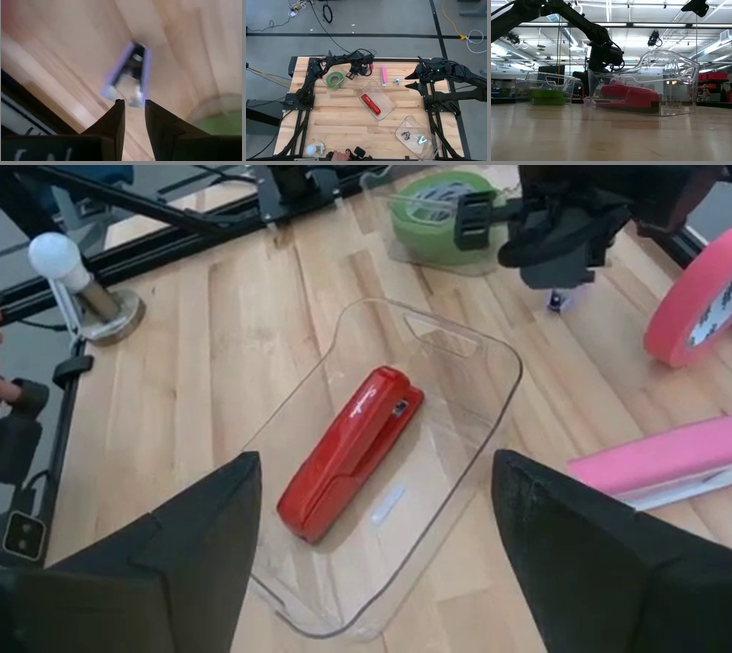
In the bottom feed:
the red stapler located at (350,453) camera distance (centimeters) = 41.6
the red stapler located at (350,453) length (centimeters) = 17.0
